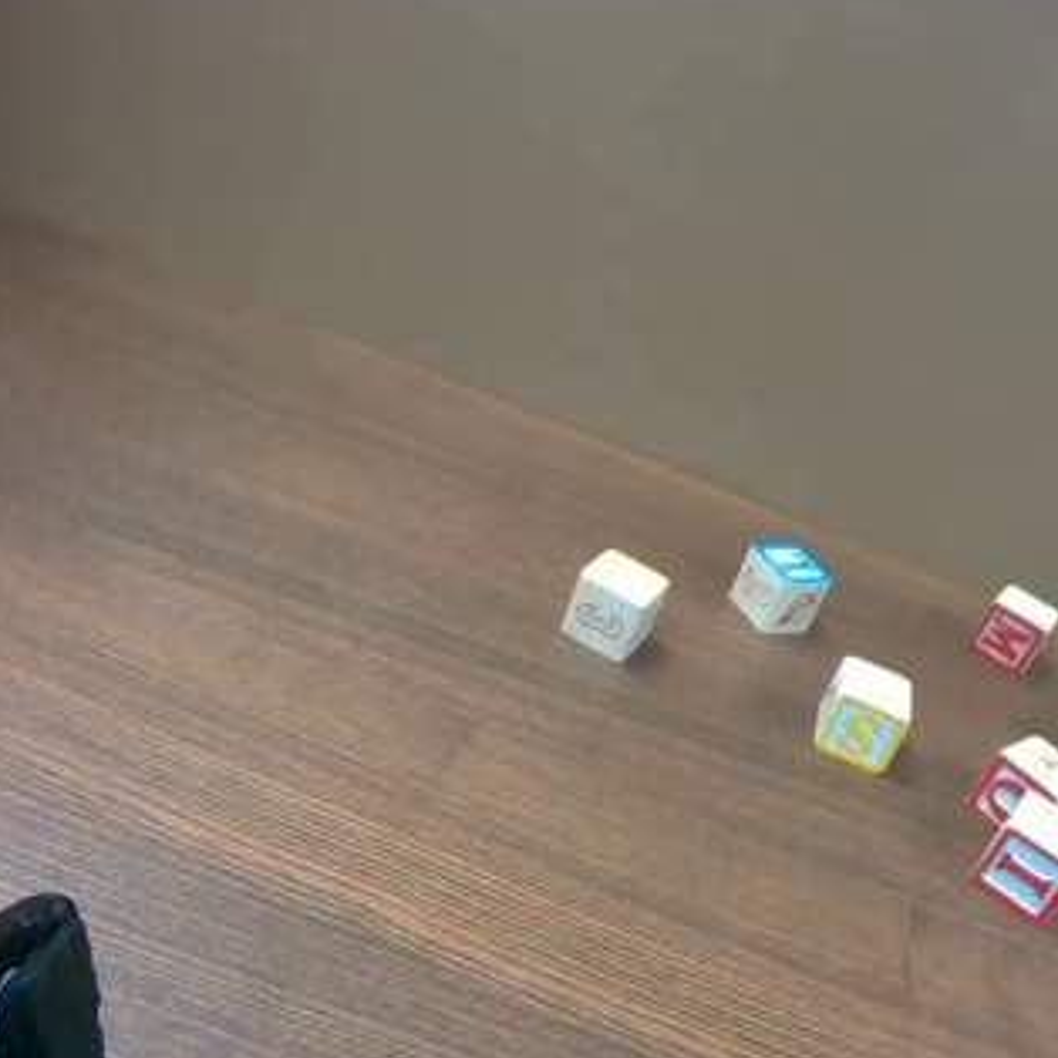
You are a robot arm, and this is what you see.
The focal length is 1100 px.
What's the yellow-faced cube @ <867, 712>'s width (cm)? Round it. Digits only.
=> 3
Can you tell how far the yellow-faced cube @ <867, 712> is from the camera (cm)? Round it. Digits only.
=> 43
